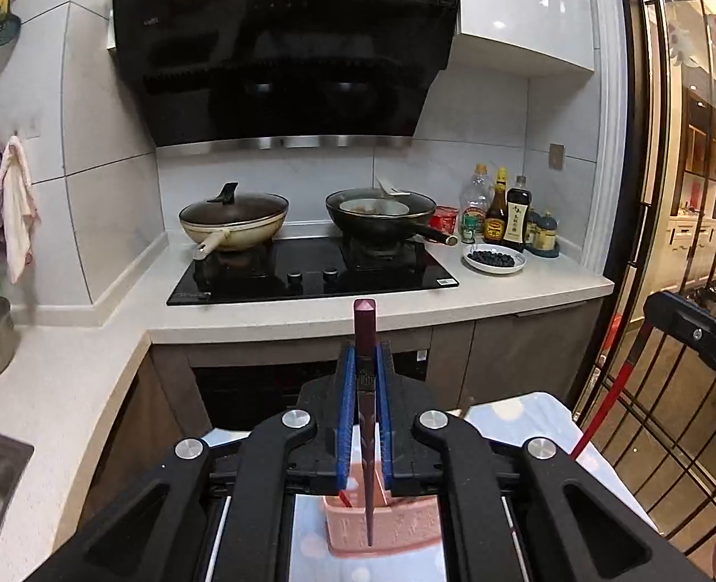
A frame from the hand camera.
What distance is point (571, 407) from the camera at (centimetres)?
From the look of it, point (571, 407) is 117.7 centimeters from the camera.
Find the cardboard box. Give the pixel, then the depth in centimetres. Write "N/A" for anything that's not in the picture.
N/A
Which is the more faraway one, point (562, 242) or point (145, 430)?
Looking at point (562, 242) and point (145, 430), the one further back is point (562, 242).
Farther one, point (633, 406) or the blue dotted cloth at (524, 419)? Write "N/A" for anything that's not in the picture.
Of point (633, 406) and the blue dotted cloth at (524, 419), the more remote from the camera is point (633, 406).
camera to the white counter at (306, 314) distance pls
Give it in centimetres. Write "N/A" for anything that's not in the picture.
The photo places the white counter at (306, 314) at a depth of 77.0 centimeters.
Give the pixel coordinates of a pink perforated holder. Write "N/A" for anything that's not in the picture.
(397, 524)
